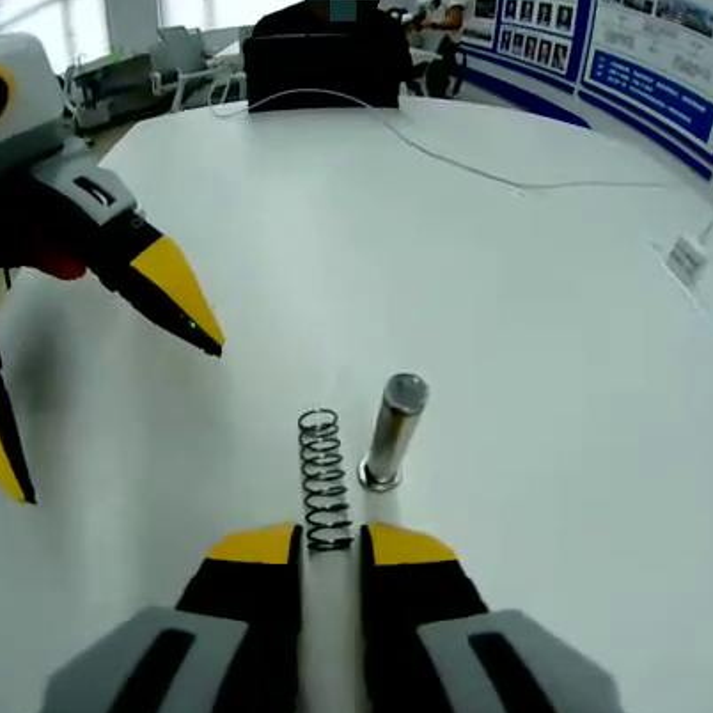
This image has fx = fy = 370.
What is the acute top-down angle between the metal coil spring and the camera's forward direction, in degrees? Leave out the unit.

13

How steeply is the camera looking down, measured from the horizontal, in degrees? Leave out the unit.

51

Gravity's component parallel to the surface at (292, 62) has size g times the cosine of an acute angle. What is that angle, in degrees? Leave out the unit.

12

